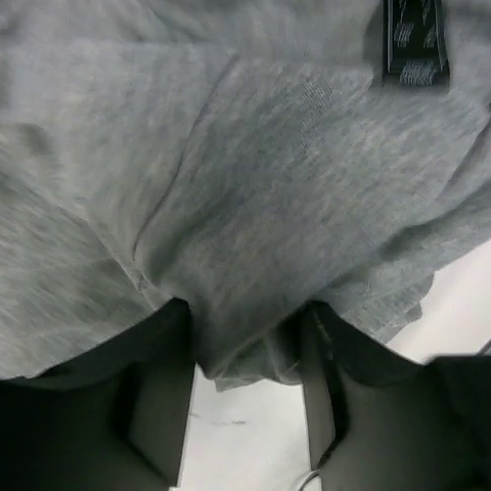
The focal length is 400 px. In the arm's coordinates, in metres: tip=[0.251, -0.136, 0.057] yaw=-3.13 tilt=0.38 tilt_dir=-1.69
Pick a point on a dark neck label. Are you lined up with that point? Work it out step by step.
Dark neck label: pixel (415, 60)
Spot straight below the gripper: (246, 294)
Gap right in the image: about 0.050 m
Gap up in the image: about 0.078 m
Image right, in the arm's axes = (cos(yaw), sin(yaw)) = (cos(-3.13), sin(-3.13)) = (-1.000, -0.012)
Image up, in the arm's axes = (-sin(yaw), cos(yaw)) = (0.012, -1.000)
Move = gap right * image right + gap up * image up = 0.050 * (-1.000, -0.012) + 0.078 * (0.012, -1.000) = (-0.049, -0.079) m
Goal = tip + move = (0.251, -0.136) + (-0.049, -0.079) = (0.202, -0.215) m
Distance to move = sqrt((-0.049)^2 + (-0.079)^2) = 0.093 m
Lined up (within 0.02 m)? 0.093 >= 0.02, so no
